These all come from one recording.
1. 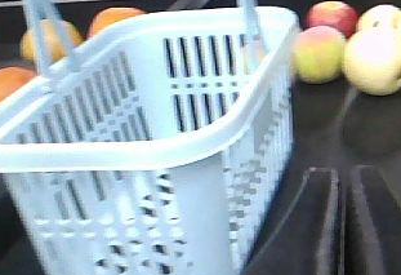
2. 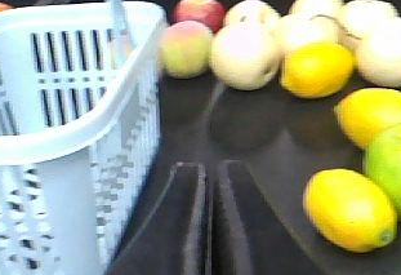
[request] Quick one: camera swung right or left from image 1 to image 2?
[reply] right
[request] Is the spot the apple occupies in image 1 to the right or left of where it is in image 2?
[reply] right
